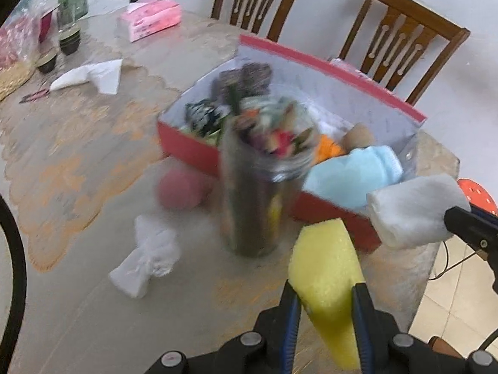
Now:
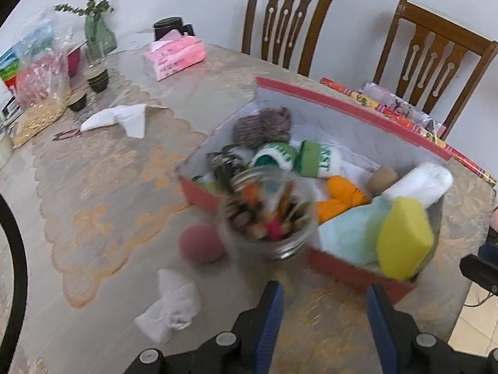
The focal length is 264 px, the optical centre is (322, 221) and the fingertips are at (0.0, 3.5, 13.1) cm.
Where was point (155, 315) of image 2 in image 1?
[132, 265]
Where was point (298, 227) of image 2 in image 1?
[301, 150]
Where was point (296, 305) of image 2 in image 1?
[278, 252]
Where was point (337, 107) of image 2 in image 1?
[319, 68]
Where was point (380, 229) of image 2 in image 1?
[360, 177]
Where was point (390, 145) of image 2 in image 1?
[366, 106]
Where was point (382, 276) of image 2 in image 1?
[366, 218]
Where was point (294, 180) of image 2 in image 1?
[295, 109]
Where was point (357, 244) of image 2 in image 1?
[339, 189]
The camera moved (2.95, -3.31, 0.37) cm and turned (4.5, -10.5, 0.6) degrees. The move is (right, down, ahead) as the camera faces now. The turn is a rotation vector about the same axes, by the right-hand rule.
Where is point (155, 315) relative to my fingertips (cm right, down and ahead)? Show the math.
Match in image 1: (132, 265)
Lens distortion: significant, but it mostly cancels in the depth
With the camera's turn undone = (132, 265) rotated by (-4.5, 10.5, -0.6) degrees = (196, 283)
Parallax in x = 196 - 155 = 41 px
Pixels from centre = 196 - 322 = -126 px
Depth = (focal length × move right - pixels from centre × move ahead) / parallax = (264 × 2.95 - (-126) × 0.37) / 41 = (778.8 - (-46.62)) / 41 = 825.42 / 41 = 20.1 cm
Right of the camera ≈ -15.8 cm
Down from the camera ≈ 8.9 cm
Offset = (right, down, depth) - fingertips = (-15.8, 8.9, 20.1) - (0.0, 3.5, 13.1) = (-15.8, 5.4, 7.0) cm
Between the fingers? no
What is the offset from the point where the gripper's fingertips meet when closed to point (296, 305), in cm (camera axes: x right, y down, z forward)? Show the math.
Match in image 1: (278, 252)
Lens distortion: too large to triangulate
Depth ≈ 24.8 cm
Right of the camera ≈ -2.6 cm
Down from the camera ≈ 8.2 cm
Offset = (right, down, depth) - fingertips = (-2.6, 8.2, 24.8) - (0.0, 3.5, 13.1) = (-2.6, 4.7, 11.7) cm
Between the fingers? no
